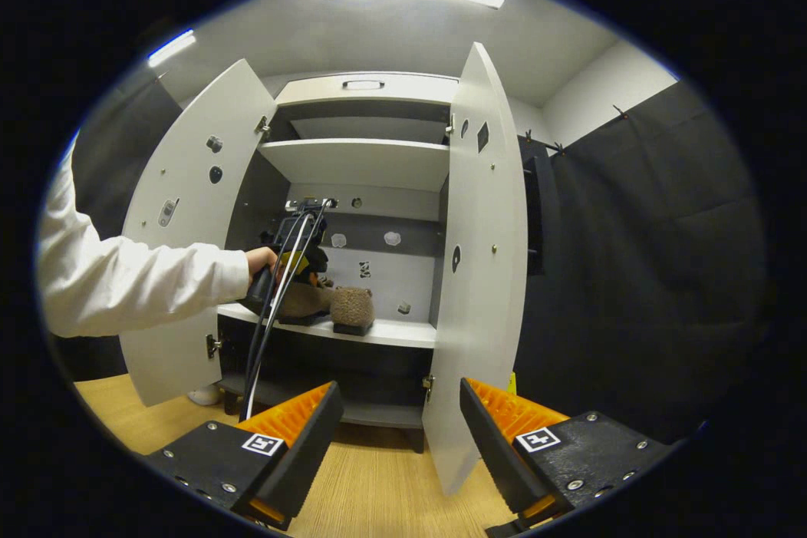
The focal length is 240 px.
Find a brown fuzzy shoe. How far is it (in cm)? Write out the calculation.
Position in the image: (353, 312)
Opposite edges: (331, 311), (373, 311)
Size in pixels = 373 − 331 = 42 px
True size ≈ 7.8 cm
Depth = focal length × true size / size in pixels = 240 × 7.8 / 42 = 44.6 cm
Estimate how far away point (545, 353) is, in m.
0.770
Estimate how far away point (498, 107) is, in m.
0.191
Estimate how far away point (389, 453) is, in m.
0.411
